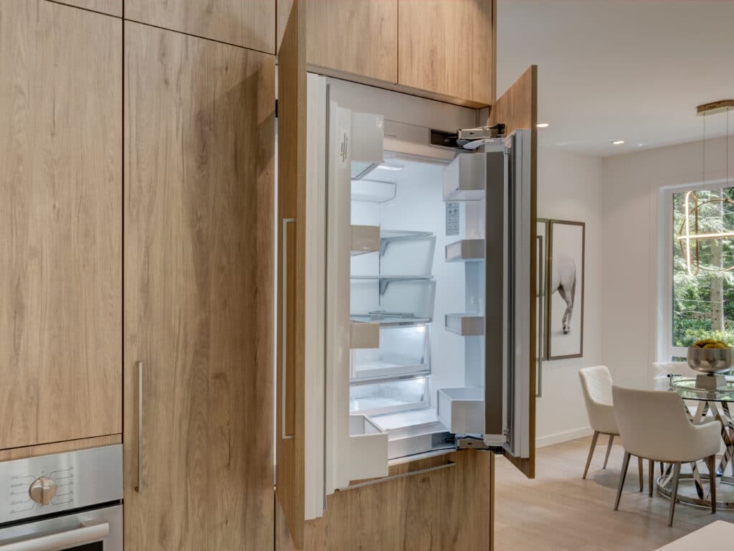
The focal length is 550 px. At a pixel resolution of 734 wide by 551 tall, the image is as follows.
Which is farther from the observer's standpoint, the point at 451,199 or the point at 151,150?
the point at 451,199

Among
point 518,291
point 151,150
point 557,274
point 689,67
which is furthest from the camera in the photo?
point 557,274

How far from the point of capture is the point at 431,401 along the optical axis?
218cm

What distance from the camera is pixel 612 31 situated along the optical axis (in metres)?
2.95

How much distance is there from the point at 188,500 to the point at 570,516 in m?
2.94

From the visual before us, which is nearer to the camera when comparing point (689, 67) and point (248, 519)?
point (248, 519)

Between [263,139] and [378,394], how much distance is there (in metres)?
1.03

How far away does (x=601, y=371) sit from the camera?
183 inches

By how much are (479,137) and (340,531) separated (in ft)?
4.88

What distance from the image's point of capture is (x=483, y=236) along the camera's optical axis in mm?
2023

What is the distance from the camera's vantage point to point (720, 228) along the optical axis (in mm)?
5090

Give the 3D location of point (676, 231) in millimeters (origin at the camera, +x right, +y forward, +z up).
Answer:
(3091, 5523, 441)

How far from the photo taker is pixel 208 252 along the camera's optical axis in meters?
1.64

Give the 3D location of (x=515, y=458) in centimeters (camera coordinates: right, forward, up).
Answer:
(51, 190, -63)

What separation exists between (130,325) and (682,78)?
3.73m

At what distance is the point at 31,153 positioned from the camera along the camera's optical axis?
1395 mm

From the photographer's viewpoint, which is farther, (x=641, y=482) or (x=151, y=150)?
(x=641, y=482)

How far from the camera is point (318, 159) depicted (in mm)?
1637

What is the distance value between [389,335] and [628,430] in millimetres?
2312

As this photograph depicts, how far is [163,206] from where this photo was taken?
62.0 inches

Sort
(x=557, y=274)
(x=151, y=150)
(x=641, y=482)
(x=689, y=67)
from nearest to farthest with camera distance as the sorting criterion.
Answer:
(x=151, y=150), (x=689, y=67), (x=641, y=482), (x=557, y=274)

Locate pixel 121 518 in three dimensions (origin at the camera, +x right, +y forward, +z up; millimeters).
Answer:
(-664, 1494, -656)

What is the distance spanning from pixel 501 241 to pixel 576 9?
154cm
